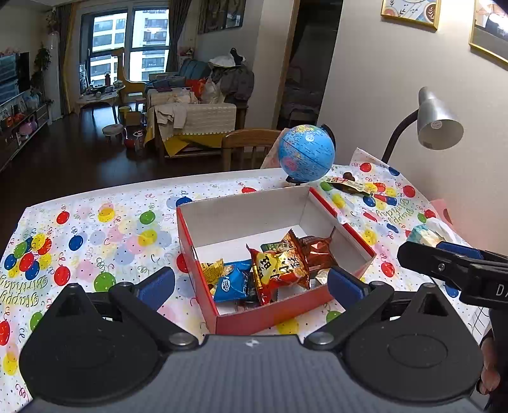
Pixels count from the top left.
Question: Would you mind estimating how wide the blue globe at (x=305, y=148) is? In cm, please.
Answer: 13.2 cm

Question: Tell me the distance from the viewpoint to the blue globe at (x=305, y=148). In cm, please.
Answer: 49.2 cm

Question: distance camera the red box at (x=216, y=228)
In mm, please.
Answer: 447 mm

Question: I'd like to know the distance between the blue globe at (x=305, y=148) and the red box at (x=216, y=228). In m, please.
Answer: 0.253 m

